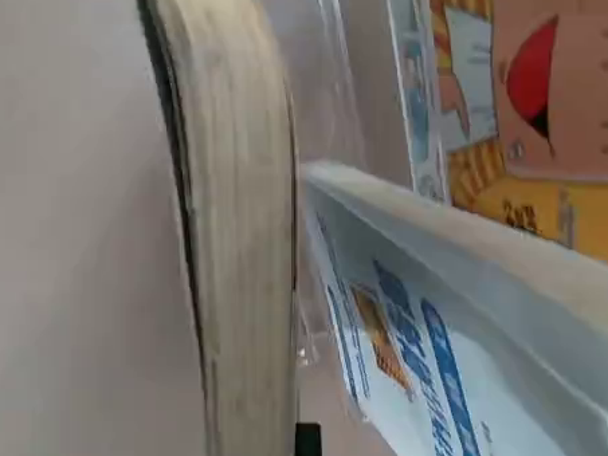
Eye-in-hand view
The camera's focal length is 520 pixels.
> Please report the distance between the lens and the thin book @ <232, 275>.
about 7.4 cm
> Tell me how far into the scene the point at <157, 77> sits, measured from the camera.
about 7.3 cm
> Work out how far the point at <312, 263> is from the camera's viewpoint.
about 42.0 cm
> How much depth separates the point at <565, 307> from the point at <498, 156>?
about 5.6 cm
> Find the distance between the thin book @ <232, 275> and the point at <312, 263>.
about 34.8 cm
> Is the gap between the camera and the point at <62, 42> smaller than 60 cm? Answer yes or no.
yes
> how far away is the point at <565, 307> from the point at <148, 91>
about 31.6 cm
